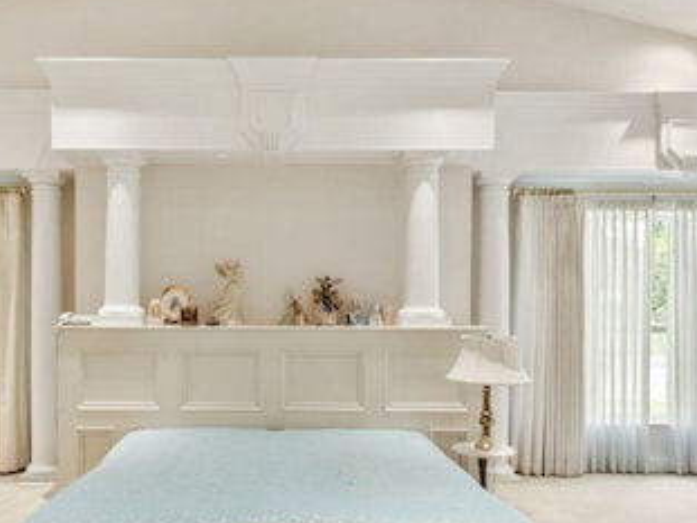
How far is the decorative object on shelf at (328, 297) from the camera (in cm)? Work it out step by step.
Edge pixels: (326, 275), (326, 325)
True size ~ 32.6 cm
Size in the image = 325 - 275 = 50 px
Focal length ~ 710 px
Depth = focal length * true size / size in the image = 710 * 32.6 / 50 = 462.9 cm
